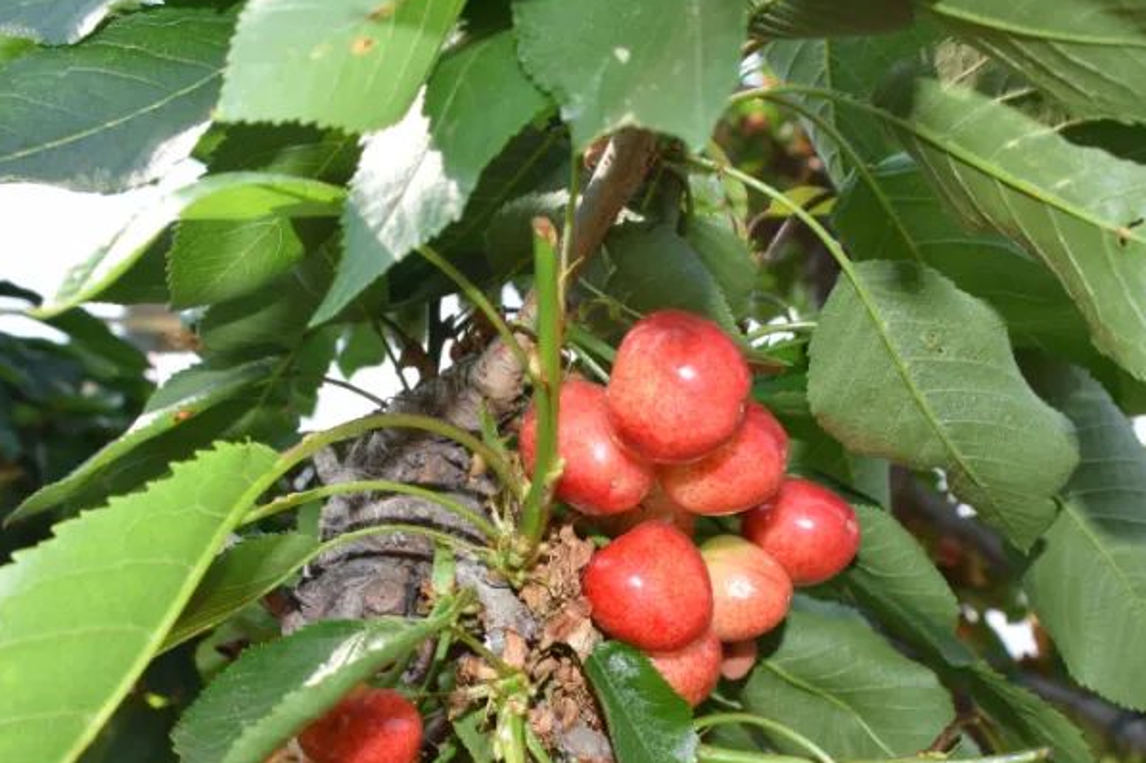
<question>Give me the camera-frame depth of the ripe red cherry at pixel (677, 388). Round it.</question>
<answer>About 37 cm.</answer>
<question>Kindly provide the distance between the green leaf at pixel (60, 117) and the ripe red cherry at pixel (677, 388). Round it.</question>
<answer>10 cm</answer>
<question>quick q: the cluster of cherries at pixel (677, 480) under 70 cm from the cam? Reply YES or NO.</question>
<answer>YES</answer>
